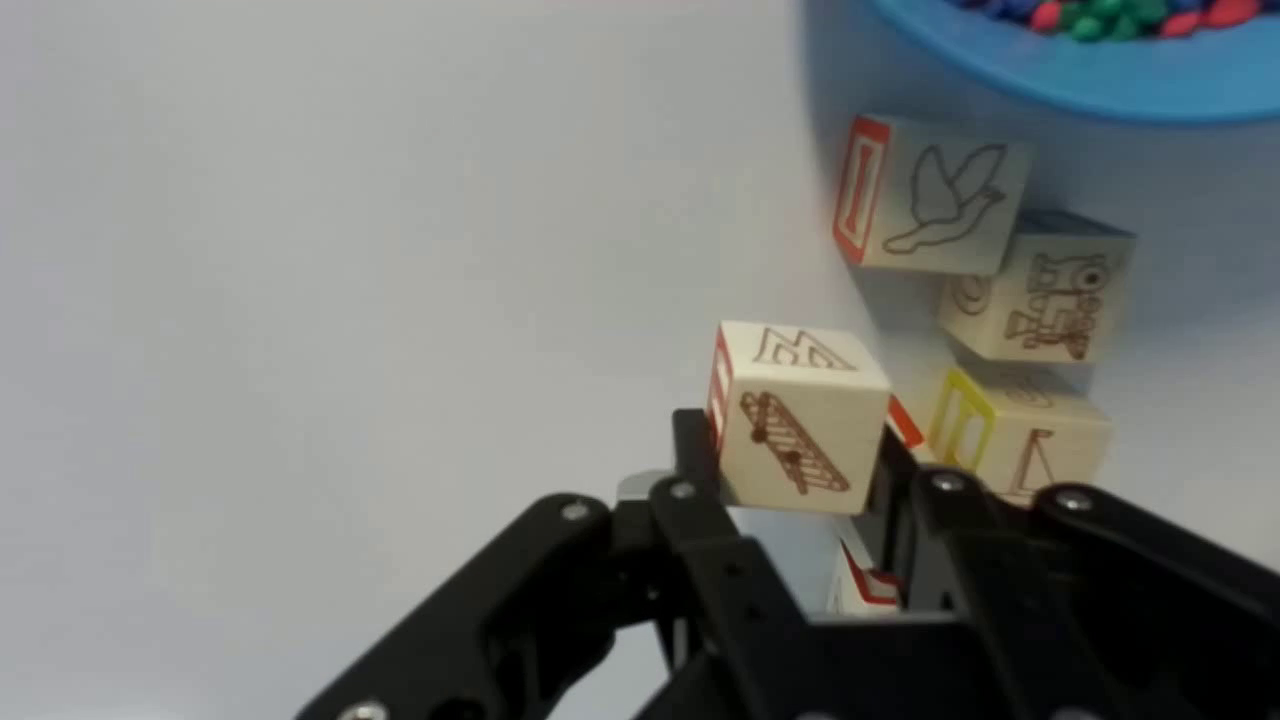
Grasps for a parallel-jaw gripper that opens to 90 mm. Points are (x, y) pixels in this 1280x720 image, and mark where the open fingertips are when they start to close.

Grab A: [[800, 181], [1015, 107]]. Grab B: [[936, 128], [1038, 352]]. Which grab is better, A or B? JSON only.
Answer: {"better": "A", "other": "finger_hits_object"}

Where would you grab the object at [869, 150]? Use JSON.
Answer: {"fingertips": [[863, 304], [1045, 91]]}

